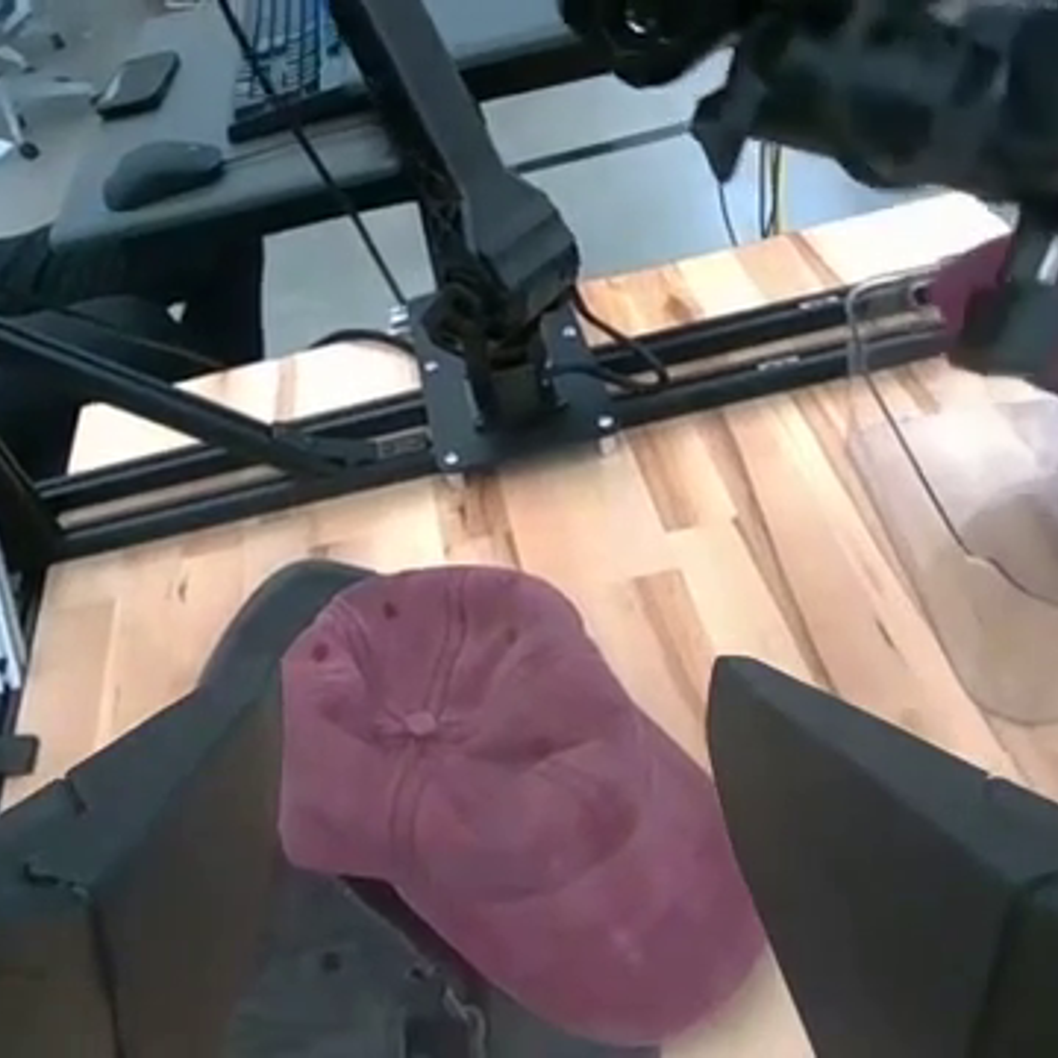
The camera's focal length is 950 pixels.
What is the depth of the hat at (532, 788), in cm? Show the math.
Actual span ≈ 14.0 cm
Opposite edges: (441, 934), (608, 668)
Span in pixels = √((608 − 441)² + (934 − 668)²) = 314 px
Depth = focal length × actual span / span in pixels = 950 × 14.0 / 314 = 42.4 cm
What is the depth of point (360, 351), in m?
0.795
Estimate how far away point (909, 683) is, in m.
0.497
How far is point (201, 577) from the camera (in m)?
0.664
